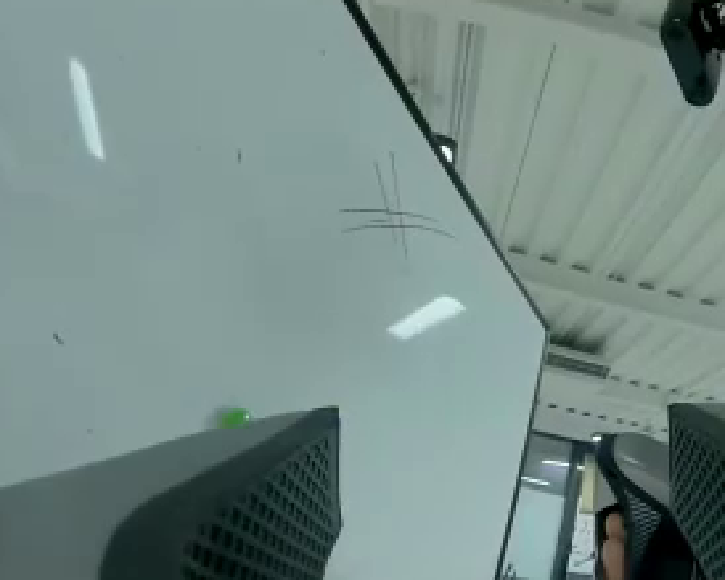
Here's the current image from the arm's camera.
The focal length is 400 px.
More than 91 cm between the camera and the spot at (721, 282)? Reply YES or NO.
YES.
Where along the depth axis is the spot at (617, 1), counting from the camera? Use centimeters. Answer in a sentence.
Its depth is about 101.1 cm.
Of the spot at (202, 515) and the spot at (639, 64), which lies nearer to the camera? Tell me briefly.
Should be the spot at (202, 515).
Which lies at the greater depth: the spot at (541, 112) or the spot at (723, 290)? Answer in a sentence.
My answer is the spot at (723, 290).
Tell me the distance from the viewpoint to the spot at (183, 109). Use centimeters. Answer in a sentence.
The depth is 32.6 cm.
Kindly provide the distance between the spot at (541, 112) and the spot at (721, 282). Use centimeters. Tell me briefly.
Approximately 170.5 cm.
